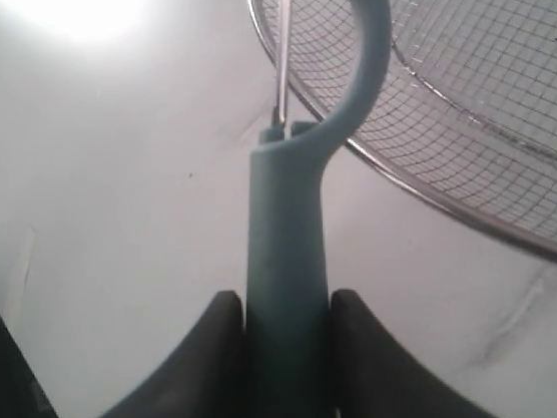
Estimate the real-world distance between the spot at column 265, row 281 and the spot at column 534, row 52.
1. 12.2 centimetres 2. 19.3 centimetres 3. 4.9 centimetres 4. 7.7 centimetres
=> 2
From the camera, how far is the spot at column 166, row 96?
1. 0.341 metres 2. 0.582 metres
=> 1
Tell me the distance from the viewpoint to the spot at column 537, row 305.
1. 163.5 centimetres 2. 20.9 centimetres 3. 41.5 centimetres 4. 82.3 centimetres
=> 2
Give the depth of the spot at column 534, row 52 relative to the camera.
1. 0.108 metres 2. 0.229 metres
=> 2
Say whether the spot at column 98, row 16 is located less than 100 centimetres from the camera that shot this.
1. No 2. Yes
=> 2
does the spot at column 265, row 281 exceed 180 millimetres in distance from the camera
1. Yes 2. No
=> 2
